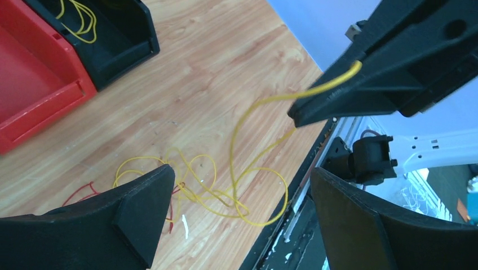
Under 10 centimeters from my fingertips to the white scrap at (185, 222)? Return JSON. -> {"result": false}
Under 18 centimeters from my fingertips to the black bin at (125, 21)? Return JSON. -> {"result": false}
